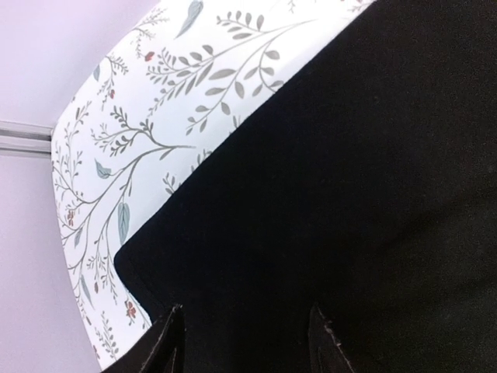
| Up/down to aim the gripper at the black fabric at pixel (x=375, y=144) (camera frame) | Up. |
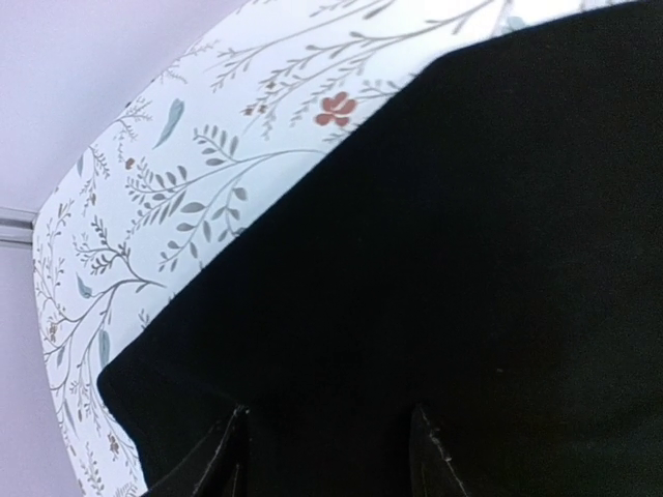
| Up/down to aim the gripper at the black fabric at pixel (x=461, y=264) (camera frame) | Up. |
